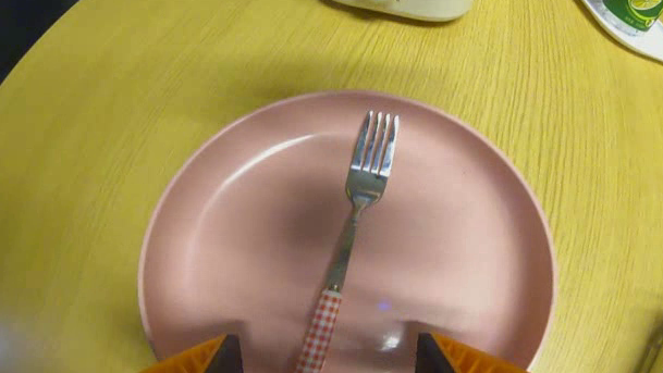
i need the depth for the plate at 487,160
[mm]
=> 176 mm
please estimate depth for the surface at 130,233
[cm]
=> 19.7 cm
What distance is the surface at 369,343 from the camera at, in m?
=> 0.158 m
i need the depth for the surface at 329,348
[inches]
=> 6.2 in
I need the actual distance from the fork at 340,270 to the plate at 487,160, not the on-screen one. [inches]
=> 4.0 in
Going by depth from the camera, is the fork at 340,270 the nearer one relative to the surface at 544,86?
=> yes
